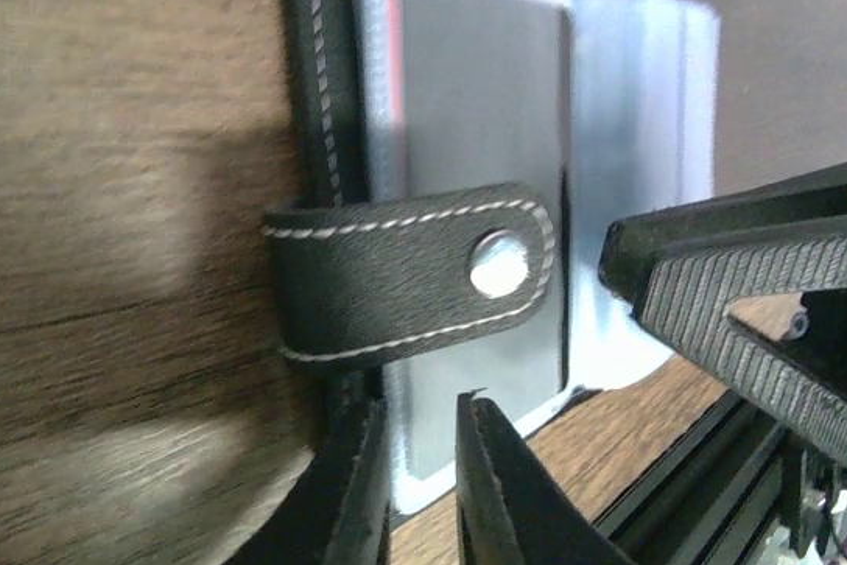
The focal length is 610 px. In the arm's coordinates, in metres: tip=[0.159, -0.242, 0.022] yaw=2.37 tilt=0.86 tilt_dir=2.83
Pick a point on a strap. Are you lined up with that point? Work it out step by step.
Strap: at (374, 287)
Going straight down, the gripper lands at: (387, 420)
Offset right in the image ~ -0.015 m
Offset up in the image ~ 0.027 m
Image right, in the arm's axes = (cos(yaw), sin(yaw)) = (cos(2.37), sin(2.37)) = (-0.717, 0.697)
Image up, in the arm's axes = (-sin(yaw), cos(yaw)) = (-0.697, -0.717)
Move = offset right * image right + offset up * image up = -0.015 * (-0.717, 0.697) + 0.027 * (-0.697, -0.717) = (-0.008, -0.030) m
New position = tip + move = (0.159, -0.242) + (-0.008, -0.030) = (0.151, -0.272) m
Length of the move = sqrt((-0.008)**2 + (-0.030)**2) = 0.031 m
Lined up (within 0.02 m)? 0.031 >= 0.02, so no
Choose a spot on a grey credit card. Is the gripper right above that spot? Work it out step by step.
Grey credit card: at (467, 38)
Going straight down, the gripper lands at: (387, 420)
Offset right in the image ~ 0.020 m
Offset up in the image ~ 0.064 m
Image right, in the arm's axes = (cos(yaw), sin(yaw)) = (cos(2.37), sin(2.37)) = (-0.717, 0.697)
Image up, in the arm's axes = (-sin(yaw), cos(yaw)) = (-0.697, -0.717)
Move = offset right * image right + offset up * image up = 0.020 * (-0.717, 0.697) + 0.064 * (-0.697, -0.717) = (-0.059, -0.032) m
New position = tip + move = (0.159, -0.242) + (-0.059, -0.032) = (0.100, -0.274) m
Length of the move = sqrt((-0.059)**2 + (-0.032)**2) = 0.067 m
Lined up (within 0.02 m)? 0.067 >= 0.02, so no
